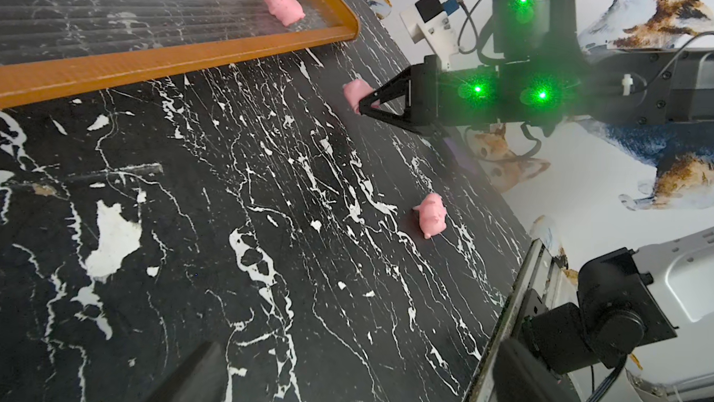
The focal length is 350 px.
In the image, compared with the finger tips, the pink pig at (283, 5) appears higher.
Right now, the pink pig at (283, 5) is 38.7 centimeters from the gripper tips.
